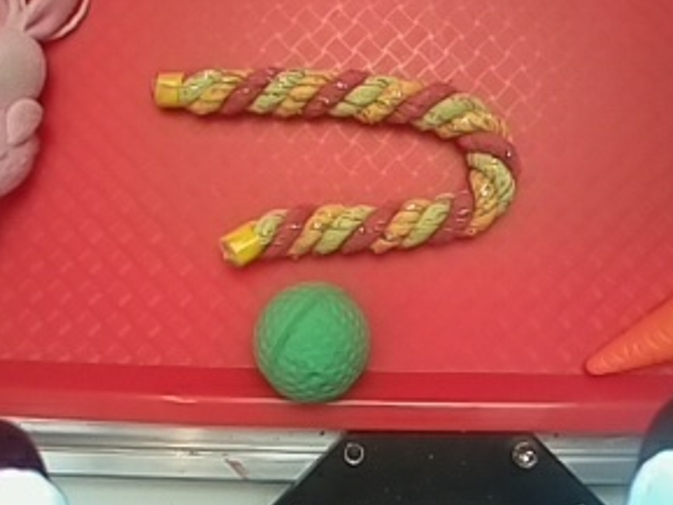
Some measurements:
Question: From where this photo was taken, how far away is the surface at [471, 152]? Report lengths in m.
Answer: 0.280m.

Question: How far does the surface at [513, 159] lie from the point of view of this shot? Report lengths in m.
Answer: 0.279m.

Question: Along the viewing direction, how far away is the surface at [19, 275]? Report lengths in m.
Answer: 0.290m.

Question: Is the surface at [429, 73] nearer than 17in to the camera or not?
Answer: Yes.

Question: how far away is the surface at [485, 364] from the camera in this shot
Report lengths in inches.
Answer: 11.3in.

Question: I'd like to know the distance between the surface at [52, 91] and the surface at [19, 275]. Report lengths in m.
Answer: 0.072m.

